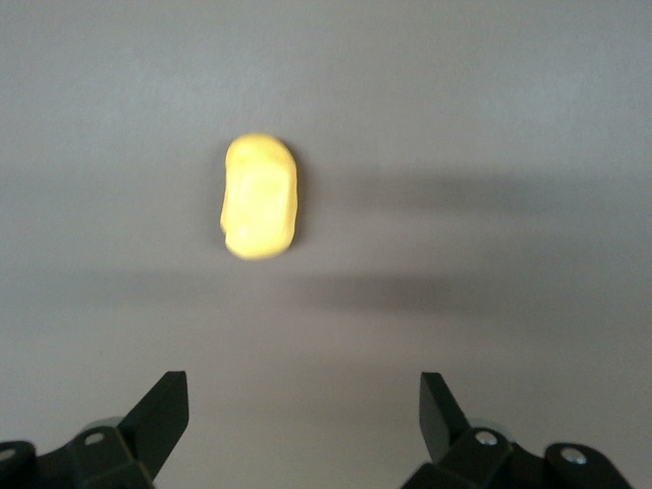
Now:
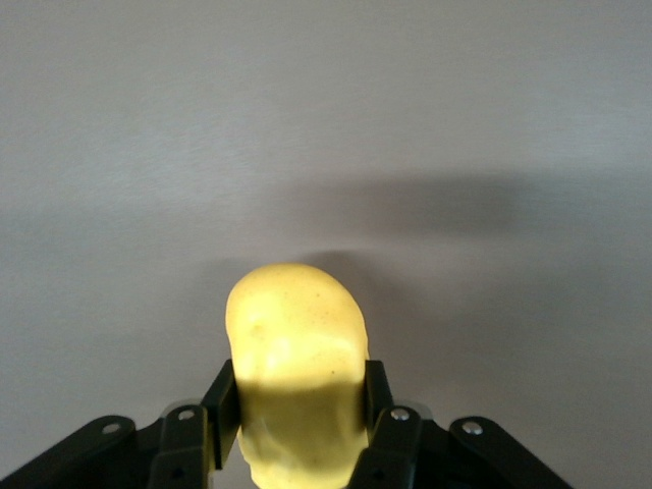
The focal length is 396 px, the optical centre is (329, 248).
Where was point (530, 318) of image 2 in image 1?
[475, 172]
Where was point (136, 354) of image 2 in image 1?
[218, 181]
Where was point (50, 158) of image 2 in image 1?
[171, 40]
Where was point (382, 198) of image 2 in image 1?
[389, 85]
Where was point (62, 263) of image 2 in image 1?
[173, 115]
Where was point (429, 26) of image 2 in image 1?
out of view
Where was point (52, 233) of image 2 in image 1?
[168, 94]
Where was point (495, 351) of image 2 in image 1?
[452, 193]
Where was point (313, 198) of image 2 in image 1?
[344, 81]
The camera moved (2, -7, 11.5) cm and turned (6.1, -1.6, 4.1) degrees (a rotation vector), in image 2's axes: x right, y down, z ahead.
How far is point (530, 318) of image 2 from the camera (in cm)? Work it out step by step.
Same point in image 1: (475, 172)
Lens distortion: small
With the camera's turn undone = (475, 172) rotated by (-6.1, 1.6, -4.1) degrees = (481, 204)
Parallax in y = 204 - 318 = -114 px
Pixels from centre = 204 - 248 = -44 px
Depth = (focal length × move down - pixels from centre × move ahead) / parallax = (396 × (-7) - (-44) × 11.5) / (-114) = (-2772 - (-506)) / (-114) = -2266 / (-114) = 19.9 cm
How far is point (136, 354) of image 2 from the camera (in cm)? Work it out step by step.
Same point in image 1: (218, 181)
Lens distortion: small
With the camera's turn undone = (218, 181) rotated by (-6.1, 1.6, -4.1) degrees = (228, 232)
Parallax in y = 232 - 354 = -122 px
Pixels from centre = 232 - 248 = -16 px
Depth = (focal length × move down - pixels from centre × move ahead) / parallax = (396 × (-7) - (-16) × 11.5) / (-122) = (-2772 - (-184)) / (-122) = -2588 / (-122) = 21.2 cm
